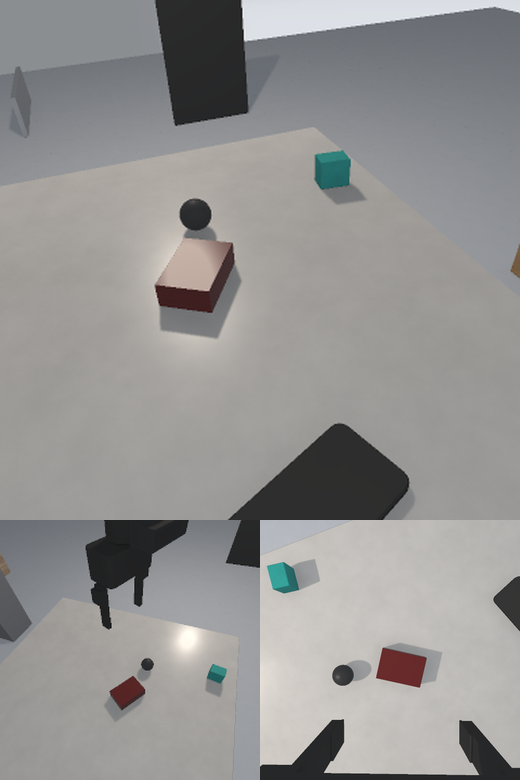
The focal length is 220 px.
(1) What depth would a depth sensor at the camera report for the ball at 343,675? Tell me briefly.
Solution: Looks like 435 mm.
(2) Camera distance of the block at 401,667? Tell me briefly.
Solution: I'd estimate 442 mm.
(3) What's the length of the vector from the block at 401,667 to the ball at 343,675? Tell me briefly.
Solution: Best guess: 116 mm.
(4) I want to know how far point 292,670 is from the camera. Tell me briefly.
Solution: 480 mm from the camera.
(5) What's the depth of point 303,713 in this frame? Tell me briefly.
Solution: It's 485 mm away.
(6) Is the camera closer to point 412,559 than to point 321,530?
Solution: yep
(7) Tell me the distance from the camera to point 401,723. Tell me briefly.
Solution: Roughly 481 mm from the viewpoint.
(8) Give the depth of point 317,538 relative to the camera. Tell me briefly.
Solution: It's about 462 mm away.
